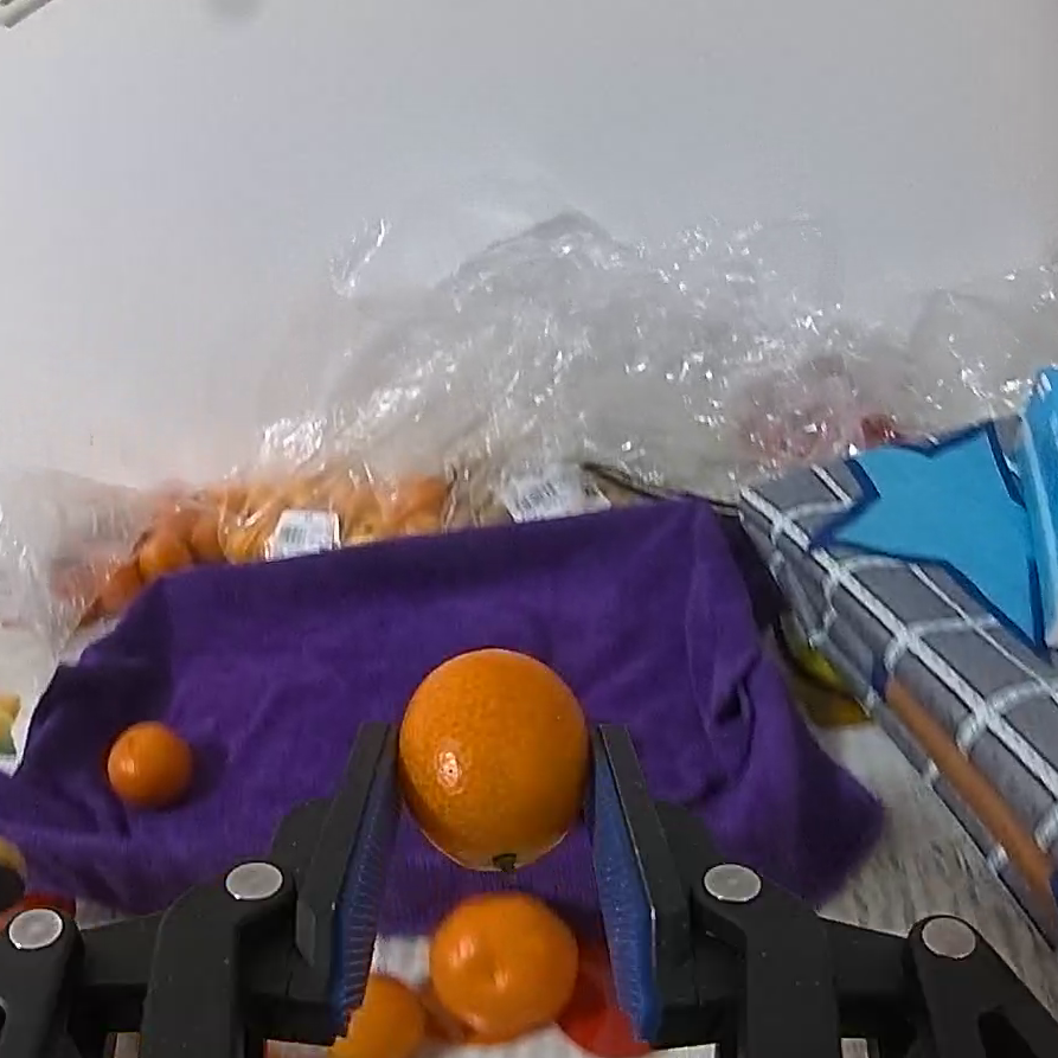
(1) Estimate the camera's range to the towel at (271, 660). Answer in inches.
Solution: I'd say 15.0 in.
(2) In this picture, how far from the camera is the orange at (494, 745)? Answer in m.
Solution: It's 0.106 m away.
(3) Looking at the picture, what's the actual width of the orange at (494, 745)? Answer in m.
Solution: Around 0.029 m, I'd say.
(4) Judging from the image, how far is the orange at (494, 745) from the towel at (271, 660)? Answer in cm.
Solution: 30.2 cm or so.
